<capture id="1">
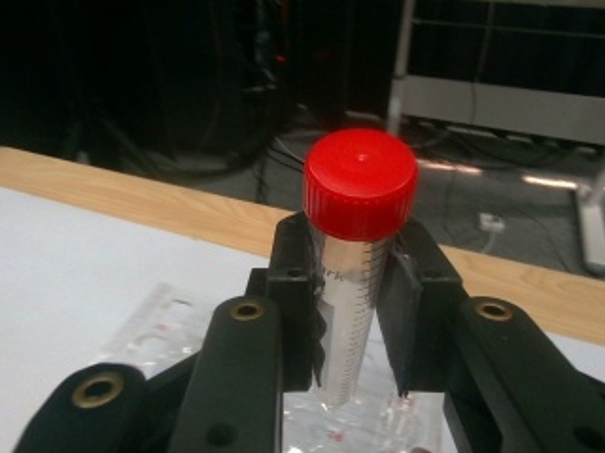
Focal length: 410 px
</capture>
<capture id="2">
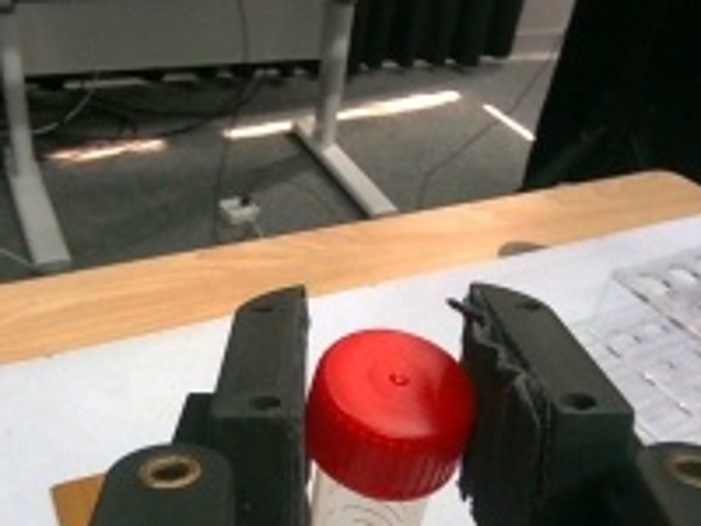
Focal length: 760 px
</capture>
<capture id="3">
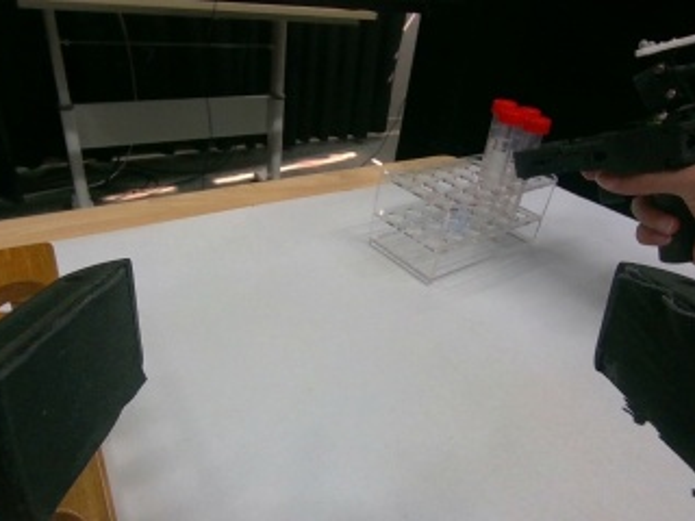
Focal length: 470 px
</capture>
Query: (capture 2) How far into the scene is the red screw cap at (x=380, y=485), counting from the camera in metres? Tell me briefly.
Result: About 0.08 metres.
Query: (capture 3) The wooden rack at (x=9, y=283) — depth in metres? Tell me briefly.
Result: Around 0.20 metres.
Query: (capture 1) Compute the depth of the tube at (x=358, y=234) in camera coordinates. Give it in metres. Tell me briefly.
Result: 0.06 metres.
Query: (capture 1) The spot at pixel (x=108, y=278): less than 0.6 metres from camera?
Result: yes
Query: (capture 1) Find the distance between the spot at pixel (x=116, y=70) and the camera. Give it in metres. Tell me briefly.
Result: Around 1.41 metres.
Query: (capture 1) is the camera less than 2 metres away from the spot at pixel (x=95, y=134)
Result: yes
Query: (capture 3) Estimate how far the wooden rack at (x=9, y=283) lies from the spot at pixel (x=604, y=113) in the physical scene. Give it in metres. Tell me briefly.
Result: Somewhere around 1.23 metres.
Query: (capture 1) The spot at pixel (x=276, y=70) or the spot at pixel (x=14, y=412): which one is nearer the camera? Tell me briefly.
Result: The closer one is the spot at pixel (x=14, y=412).
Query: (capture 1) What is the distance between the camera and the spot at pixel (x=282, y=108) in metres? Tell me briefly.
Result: Approximately 1.99 metres.
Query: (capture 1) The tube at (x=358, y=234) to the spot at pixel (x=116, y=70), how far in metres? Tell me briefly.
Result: 1.58 metres
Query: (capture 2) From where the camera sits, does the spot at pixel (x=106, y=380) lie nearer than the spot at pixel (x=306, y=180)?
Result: yes
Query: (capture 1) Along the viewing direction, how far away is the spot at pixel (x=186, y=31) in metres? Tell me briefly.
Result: It's about 1.32 metres away.
